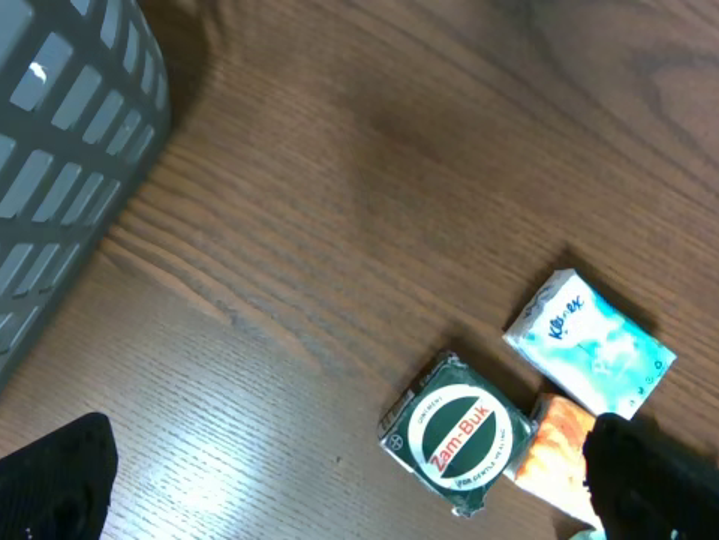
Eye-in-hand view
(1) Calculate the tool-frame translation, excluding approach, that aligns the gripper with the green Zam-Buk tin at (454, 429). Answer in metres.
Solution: 0.058m right / 0.119m down
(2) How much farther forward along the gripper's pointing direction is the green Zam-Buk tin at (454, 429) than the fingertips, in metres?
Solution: 0.126m
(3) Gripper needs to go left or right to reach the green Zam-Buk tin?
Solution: right
